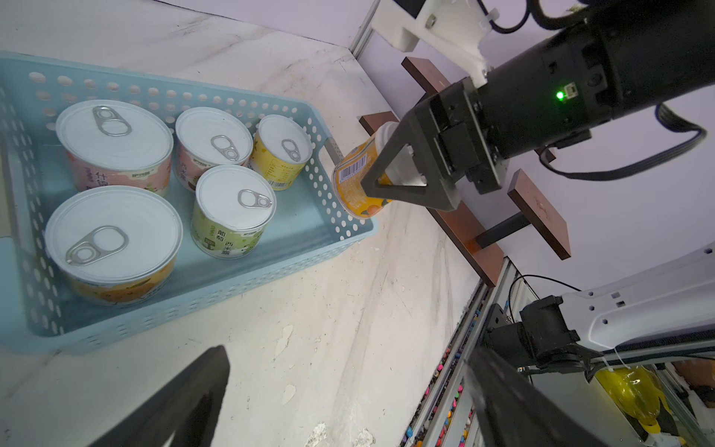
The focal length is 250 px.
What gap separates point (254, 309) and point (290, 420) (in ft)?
0.35

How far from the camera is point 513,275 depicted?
26.09 inches

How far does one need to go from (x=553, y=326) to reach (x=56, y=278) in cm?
54.4

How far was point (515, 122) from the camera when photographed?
15.1cm

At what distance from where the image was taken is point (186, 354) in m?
0.22

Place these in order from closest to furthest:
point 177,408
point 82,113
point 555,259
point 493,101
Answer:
1. point 177,408
2. point 493,101
3. point 82,113
4. point 555,259

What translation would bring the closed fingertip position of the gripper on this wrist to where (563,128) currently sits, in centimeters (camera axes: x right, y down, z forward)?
(12.1, -9.9, 4.8)

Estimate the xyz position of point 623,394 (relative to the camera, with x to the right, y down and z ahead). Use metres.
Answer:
(0.660, 0.395, 0.606)

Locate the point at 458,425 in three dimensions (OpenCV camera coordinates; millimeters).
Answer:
(149, 265, 345)

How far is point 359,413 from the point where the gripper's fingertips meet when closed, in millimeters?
238

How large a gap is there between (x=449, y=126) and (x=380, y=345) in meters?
0.28

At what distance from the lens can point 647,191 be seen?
0.51 metres

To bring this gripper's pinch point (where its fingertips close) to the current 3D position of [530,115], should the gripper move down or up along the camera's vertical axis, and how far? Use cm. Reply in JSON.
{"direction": "up", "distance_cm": 10.8}

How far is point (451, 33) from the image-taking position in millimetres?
165

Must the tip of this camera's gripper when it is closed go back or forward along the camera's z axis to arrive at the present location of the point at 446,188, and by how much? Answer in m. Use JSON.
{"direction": "forward", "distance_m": 0.069}

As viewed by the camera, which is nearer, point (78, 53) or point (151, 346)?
point (151, 346)

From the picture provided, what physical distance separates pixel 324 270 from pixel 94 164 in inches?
9.65

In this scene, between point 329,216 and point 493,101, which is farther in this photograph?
point 329,216

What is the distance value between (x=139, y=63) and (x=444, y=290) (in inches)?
22.72

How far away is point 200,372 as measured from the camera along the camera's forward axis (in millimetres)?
82

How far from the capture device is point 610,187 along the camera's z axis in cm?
53.4

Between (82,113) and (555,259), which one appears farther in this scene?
(555,259)

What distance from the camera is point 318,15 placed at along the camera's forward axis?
0.63 meters

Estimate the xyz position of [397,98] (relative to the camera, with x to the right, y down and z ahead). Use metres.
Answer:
(0.140, -0.343, 0.753)

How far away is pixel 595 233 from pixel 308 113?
679 millimetres

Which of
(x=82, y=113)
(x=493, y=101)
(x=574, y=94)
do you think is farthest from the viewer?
(x=82, y=113)

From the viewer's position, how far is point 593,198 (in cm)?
55.5
